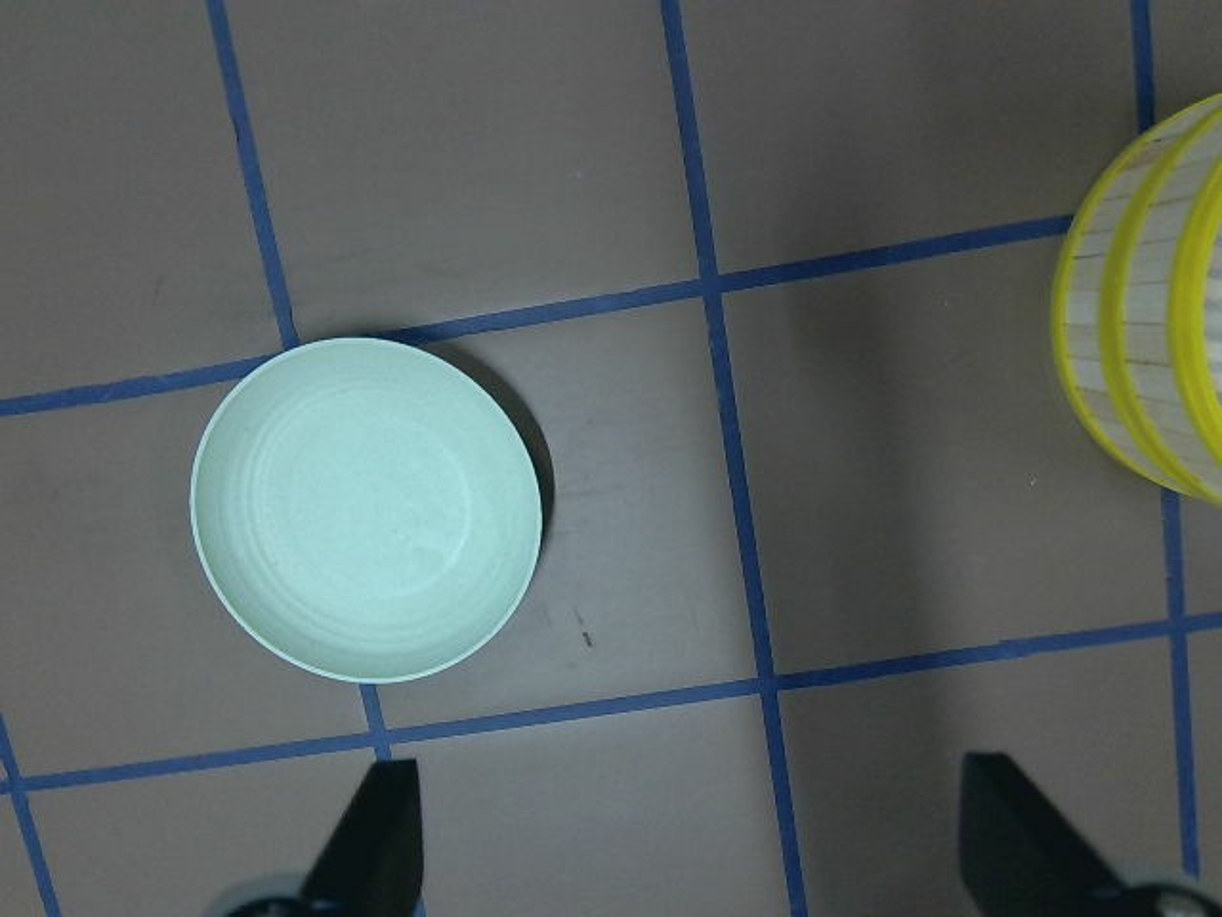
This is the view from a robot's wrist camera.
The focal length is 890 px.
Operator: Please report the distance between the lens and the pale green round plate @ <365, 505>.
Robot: Around 20.7 inches.
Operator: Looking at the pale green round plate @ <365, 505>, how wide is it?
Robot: Around 7.9 inches.
